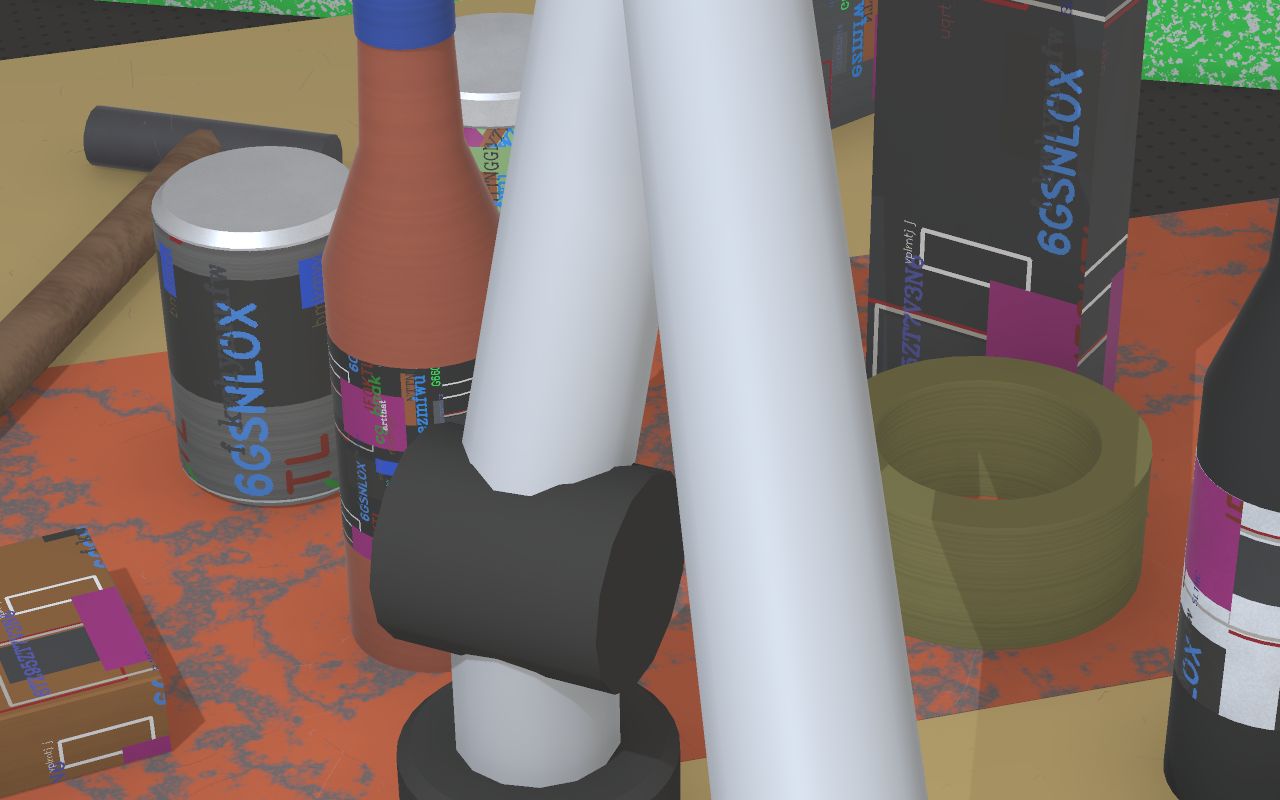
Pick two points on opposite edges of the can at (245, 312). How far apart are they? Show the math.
Actual size: about 12.6 cm
Edge pixels: (240, 502), (251, 147)
Apparent size = sqrt((251 - 240)^2 + (502 - 147)^2) = 355 px
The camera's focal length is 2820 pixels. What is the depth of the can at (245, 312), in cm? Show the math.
Depth = focal length * actual size / apparent size = 2820 * 12.6 / 355 = 100.1 cm
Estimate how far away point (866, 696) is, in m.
0.629
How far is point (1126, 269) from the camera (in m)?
1.148
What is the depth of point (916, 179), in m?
1.013
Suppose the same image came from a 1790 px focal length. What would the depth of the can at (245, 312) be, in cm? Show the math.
Depth = focal length * actual size / apparent size = 1790 * 12.6 / 355 = 63.5 cm
